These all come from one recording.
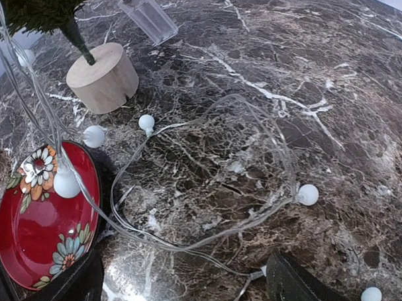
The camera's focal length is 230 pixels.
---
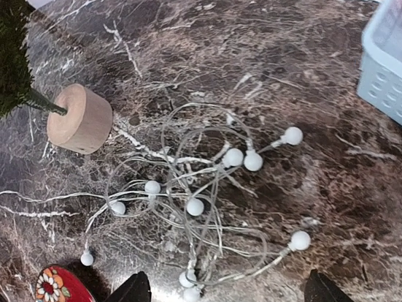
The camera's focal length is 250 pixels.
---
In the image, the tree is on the left.
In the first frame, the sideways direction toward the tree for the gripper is left.
